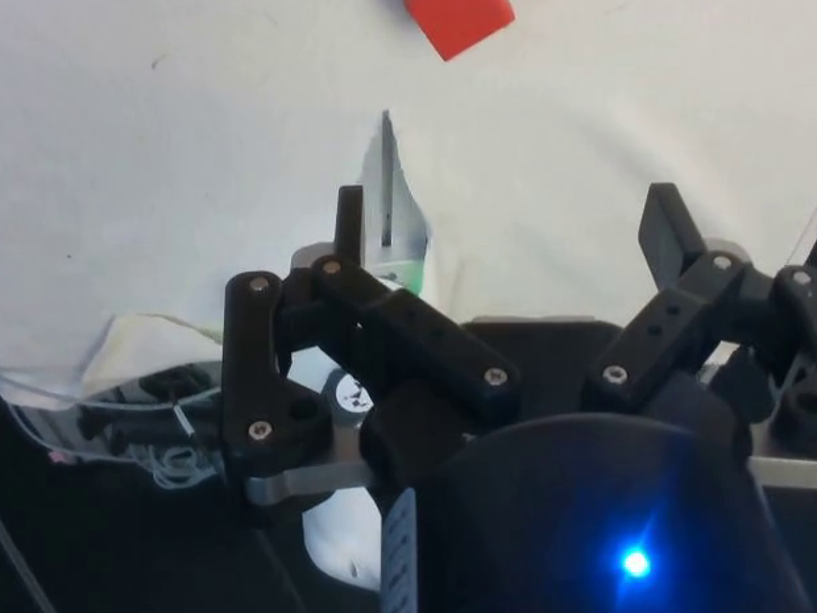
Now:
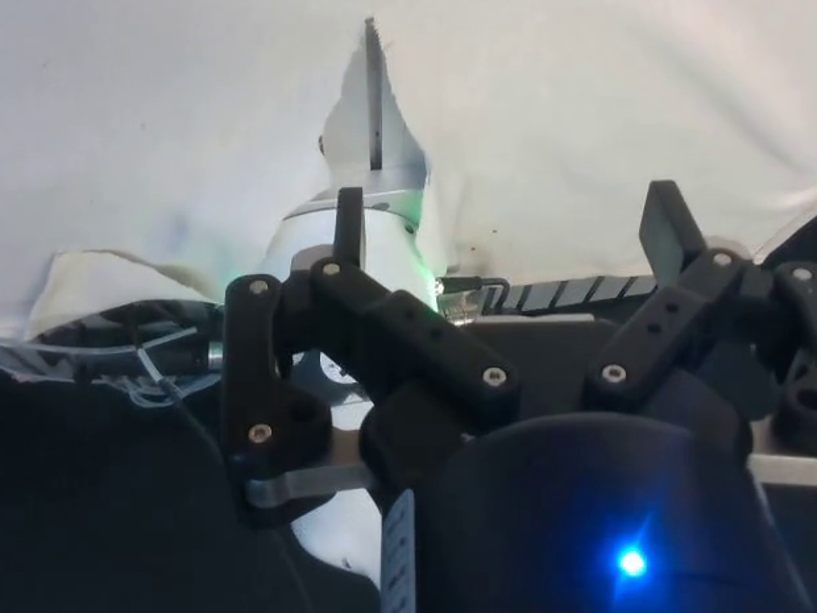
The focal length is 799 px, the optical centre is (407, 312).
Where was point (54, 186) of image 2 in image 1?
[127, 248]
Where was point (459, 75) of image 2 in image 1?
[453, 160]
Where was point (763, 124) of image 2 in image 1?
[702, 217]
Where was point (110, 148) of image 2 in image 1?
[177, 214]
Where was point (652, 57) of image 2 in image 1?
[603, 151]
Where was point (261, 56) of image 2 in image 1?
[303, 137]
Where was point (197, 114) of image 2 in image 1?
[248, 185]
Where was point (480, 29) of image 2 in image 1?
[468, 122]
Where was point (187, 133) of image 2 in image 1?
[239, 203]
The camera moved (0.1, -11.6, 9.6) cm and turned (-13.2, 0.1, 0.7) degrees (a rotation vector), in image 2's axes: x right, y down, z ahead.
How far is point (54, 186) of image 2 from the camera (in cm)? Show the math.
Same point in image 1: (127, 248)
Lens distortion: small
With the camera's turn undone = (127, 248) rotated by (13.2, -0.1, -0.7) degrees = (110, 59)
Disparity in y = 59 - 186 = -127 px
Pixels from centre = 59 - 312 = -253 px
Depth = (focal length * move down - pixels from centre * move ahead) / disparity = (799 * (-11.6) - (-253) * 9.6) / (-127) = (-9268.4 - (-2428.8)) / (-127) = -6839.6 / (-127) = 53.9 cm
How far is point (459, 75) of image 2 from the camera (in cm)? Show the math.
Same point in image 1: (453, 160)
Lens distortion: small
With the camera's turn undone = (453, 160) rotated by (13.2, -0.1, -0.7) degrees = (452, -44)
Disparity in y = -44 - 75 = -119 px
Pixels from centre = -44 - 312 = -356 px
Depth = (focal length * move down - pixels from centre * move ahead) / disparity = (799 * (-11.6) - (-356) * 9.6) / (-119) = (-9268.4 - (-3417.6)) / (-119) = -5850.8 / (-119) = 49.2 cm
